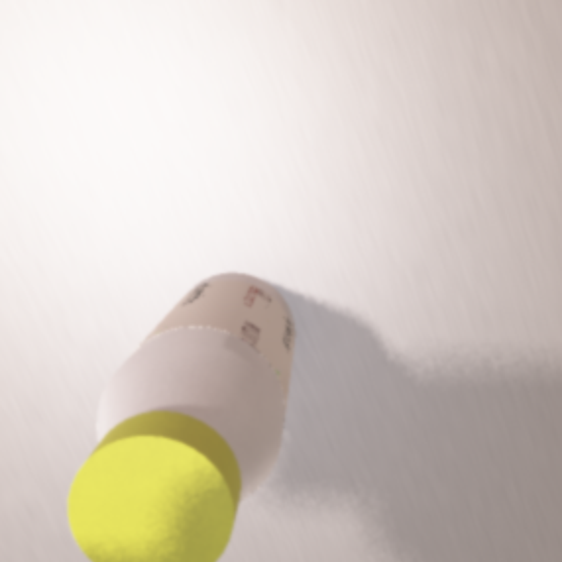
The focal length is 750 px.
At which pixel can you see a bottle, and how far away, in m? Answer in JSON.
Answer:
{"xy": [185, 433], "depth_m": 0.136}

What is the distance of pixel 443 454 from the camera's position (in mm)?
269

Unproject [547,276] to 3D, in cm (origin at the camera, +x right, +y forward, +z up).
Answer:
(9.2, 25.6, 0.2)

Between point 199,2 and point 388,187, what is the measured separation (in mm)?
84

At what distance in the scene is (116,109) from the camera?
0.833 feet

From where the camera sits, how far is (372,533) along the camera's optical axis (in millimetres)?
276

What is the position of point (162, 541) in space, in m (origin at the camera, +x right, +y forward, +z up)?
(-0.022, 0.135, -0.047)

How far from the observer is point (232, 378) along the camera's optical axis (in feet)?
0.534

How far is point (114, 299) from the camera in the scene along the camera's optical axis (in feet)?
0.870

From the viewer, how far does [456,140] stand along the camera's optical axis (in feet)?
0.819

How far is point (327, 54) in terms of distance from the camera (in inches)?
9.73

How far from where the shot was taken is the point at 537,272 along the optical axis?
0.839 ft
